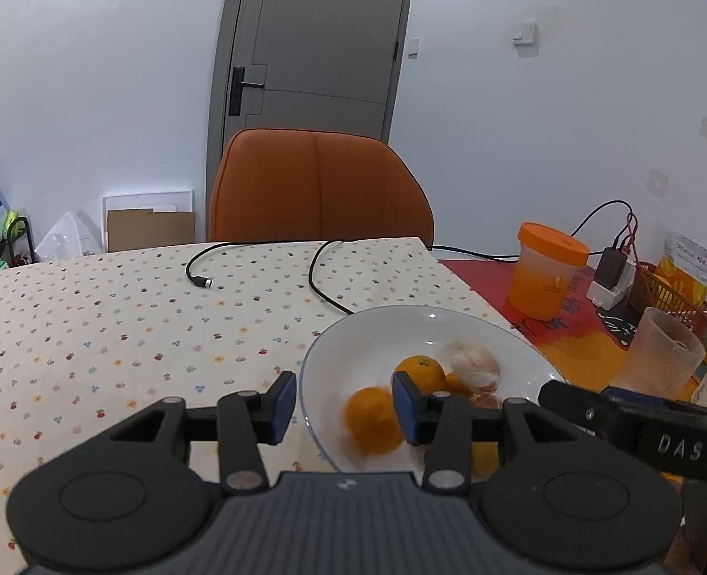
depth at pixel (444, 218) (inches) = 52
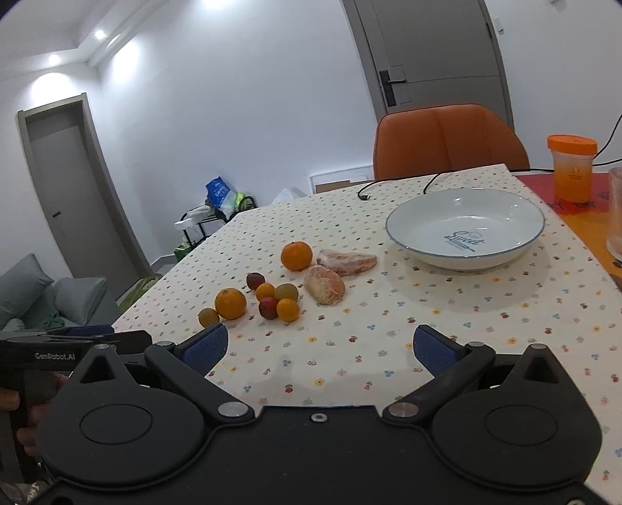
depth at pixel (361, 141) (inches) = 69
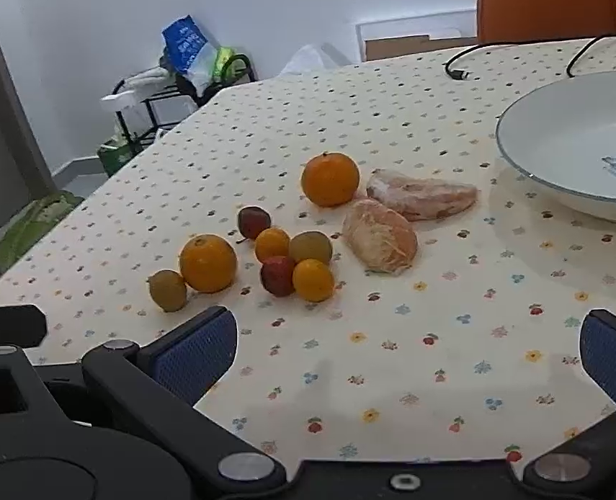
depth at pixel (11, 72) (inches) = 97
